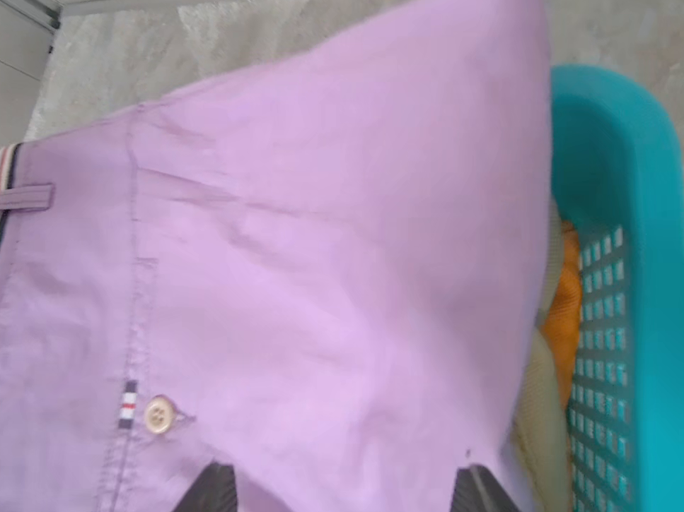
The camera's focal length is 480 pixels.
The gripper tips — how far from the basket located at 639,414? 86 mm.
